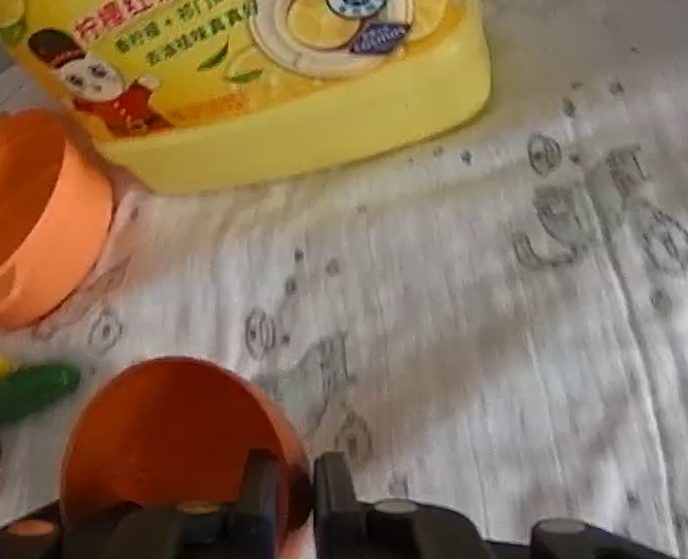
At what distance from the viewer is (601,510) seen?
0.180 metres

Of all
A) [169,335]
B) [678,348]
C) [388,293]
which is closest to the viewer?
[678,348]

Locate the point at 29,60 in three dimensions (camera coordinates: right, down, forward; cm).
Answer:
(-10.4, -7.4, 23.3)

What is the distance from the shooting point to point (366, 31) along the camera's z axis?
218mm

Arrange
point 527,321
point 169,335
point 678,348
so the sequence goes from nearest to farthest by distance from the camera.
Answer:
1. point 678,348
2. point 527,321
3. point 169,335

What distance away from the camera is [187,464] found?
0.534 feet

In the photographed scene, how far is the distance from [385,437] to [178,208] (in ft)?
0.430

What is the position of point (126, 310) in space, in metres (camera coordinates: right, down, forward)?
(-0.080, 0.012, 0.274)

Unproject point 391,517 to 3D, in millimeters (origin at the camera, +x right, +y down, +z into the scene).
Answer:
(7, 32, 99)

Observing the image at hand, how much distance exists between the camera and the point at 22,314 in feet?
0.923

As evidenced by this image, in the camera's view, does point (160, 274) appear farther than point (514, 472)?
Yes

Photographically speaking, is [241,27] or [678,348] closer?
[678,348]

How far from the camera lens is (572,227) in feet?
0.717

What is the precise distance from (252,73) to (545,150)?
9.5 cm

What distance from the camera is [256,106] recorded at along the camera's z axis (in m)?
0.241

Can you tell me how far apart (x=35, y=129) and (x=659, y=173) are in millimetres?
252

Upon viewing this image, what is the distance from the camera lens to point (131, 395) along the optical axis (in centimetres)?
16.6

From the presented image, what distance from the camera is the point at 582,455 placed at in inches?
7.42

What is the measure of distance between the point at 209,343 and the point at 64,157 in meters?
0.099

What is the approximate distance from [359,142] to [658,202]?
100 millimetres

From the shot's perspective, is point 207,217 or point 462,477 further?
point 207,217

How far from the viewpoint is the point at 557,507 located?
0.185 metres

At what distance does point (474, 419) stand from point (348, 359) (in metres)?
0.045
